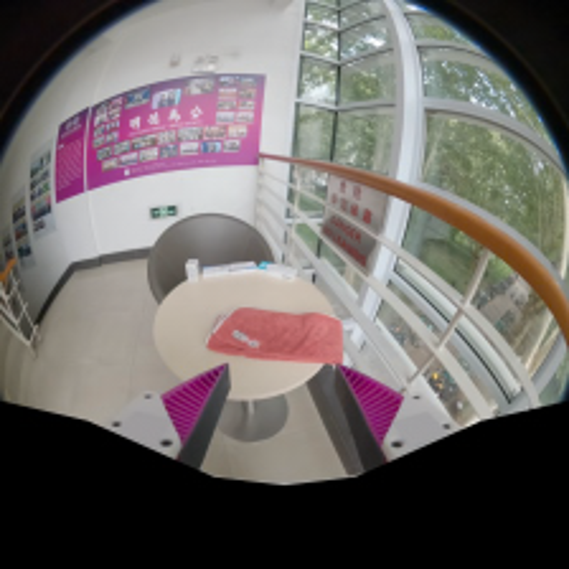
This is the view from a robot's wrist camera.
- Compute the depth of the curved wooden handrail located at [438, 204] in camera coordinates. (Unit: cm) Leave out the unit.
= 40.9
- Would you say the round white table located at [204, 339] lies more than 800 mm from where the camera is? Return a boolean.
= False
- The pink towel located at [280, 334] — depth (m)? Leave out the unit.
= 0.617
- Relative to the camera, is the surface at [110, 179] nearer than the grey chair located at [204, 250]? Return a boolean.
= False
